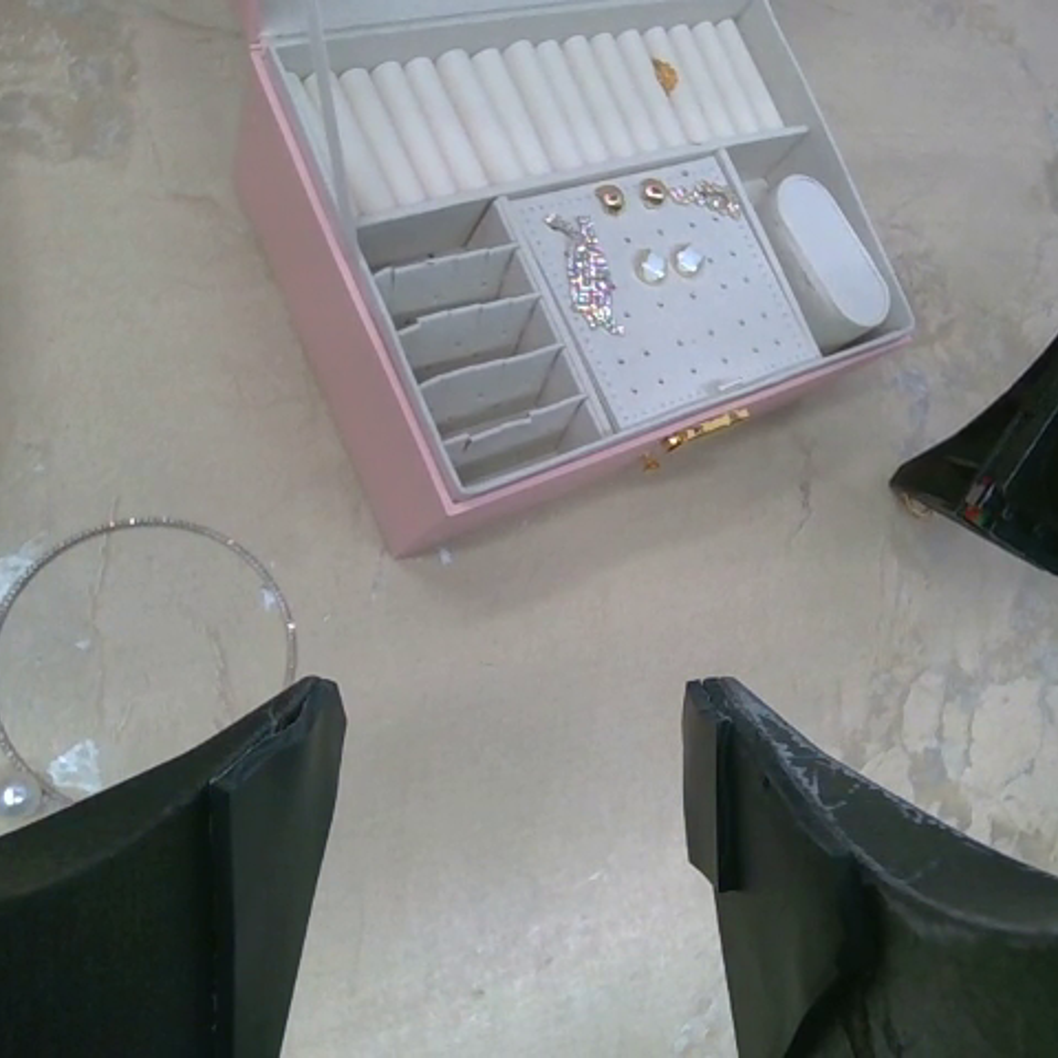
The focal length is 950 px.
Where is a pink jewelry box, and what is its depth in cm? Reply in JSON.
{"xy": [446, 342], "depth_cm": 32.9}
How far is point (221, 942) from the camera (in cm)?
9.3
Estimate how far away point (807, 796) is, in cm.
9.5
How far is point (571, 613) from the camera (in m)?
0.404
